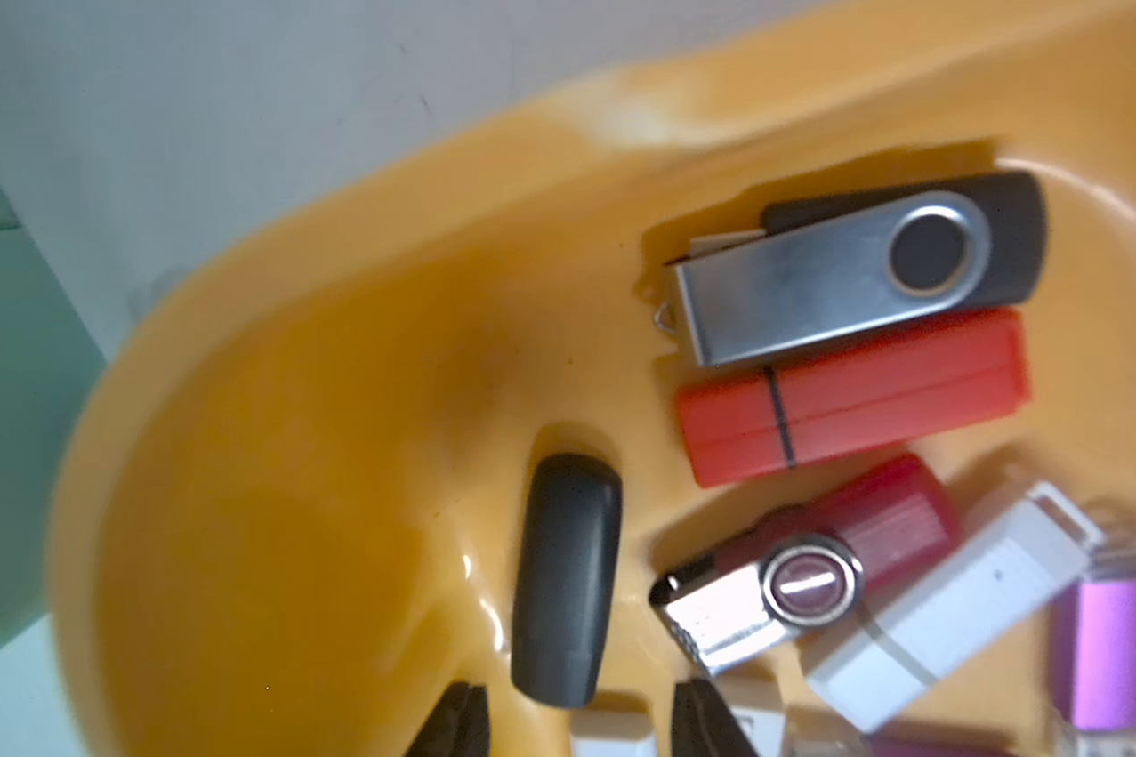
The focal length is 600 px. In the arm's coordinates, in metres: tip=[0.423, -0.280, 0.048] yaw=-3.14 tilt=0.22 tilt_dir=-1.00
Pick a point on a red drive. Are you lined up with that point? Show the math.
Red drive: at (933, 379)
Where the gripper would land: (600, 613)
Error right in the image ≈ 0.053 m
Error up in the image ≈ 0.047 m
Image right, in the arm's axes = (cos(yaw), sin(yaw)) = (cos(-3.14), sin(-3.14)) = (-1.000, -0.002)
Image up, in the arm's axes = (-sin(yaw), cos(yaw)) = (0.002, -1.000)
Move = error right × image right + error up × image up = 0.053 × (-1.000, -0.002) + 0.047 × (0.002, -1.000) = (-0.053, -0.047) m
Goal = tip + move = (0.423, -0.280) + (-0.053, -0.047) = (0.370, -0.327) m
Length of the move = √((-0.053)² + (-0.047)²) = 0.071 m
Lined up (within 0.02 m)? 0.071 ≥ 0.02, so no
